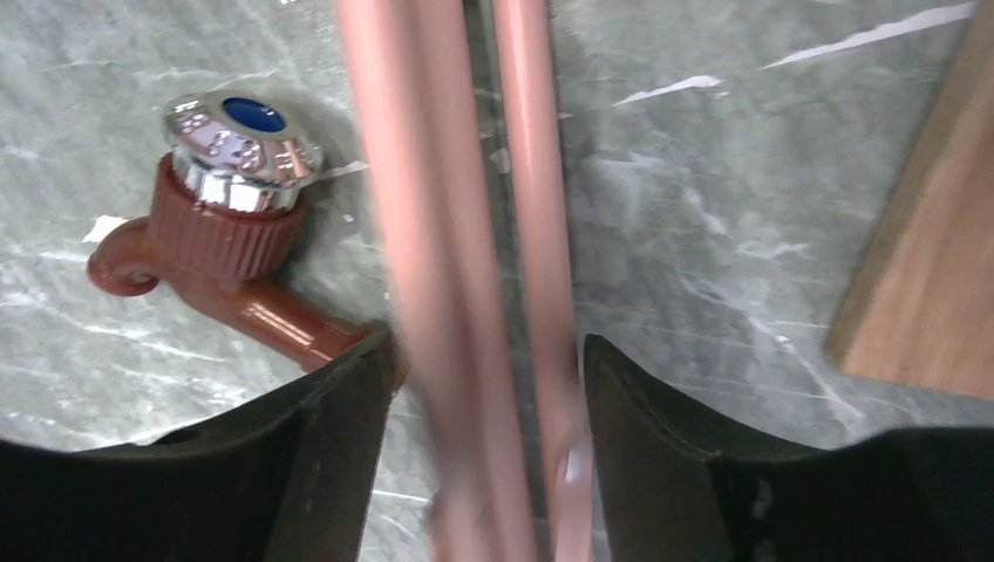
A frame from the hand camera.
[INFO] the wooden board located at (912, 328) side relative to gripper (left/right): Right
